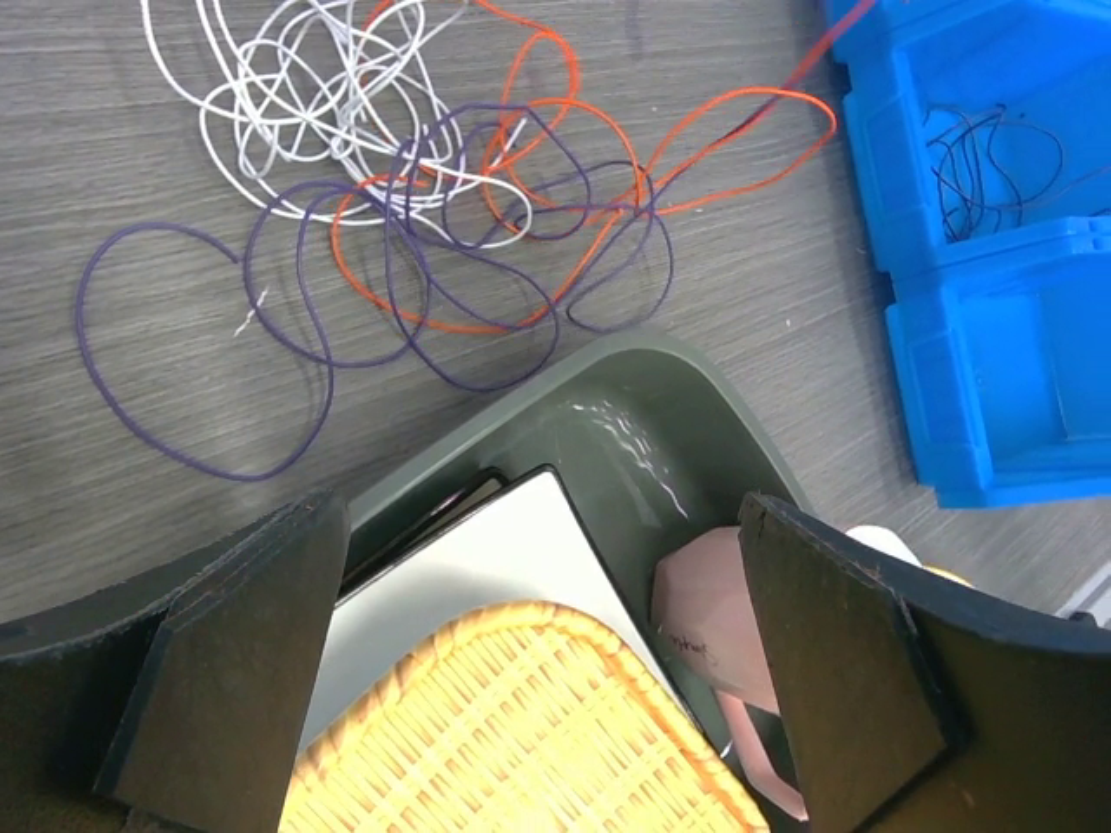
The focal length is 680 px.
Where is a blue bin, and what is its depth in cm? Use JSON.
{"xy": [1000, 347], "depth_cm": 53.6}
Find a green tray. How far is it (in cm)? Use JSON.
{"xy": [657, 450], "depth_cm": 35.6}
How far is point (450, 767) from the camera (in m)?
0.235
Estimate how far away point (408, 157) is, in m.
0.320
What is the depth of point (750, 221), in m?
0.422
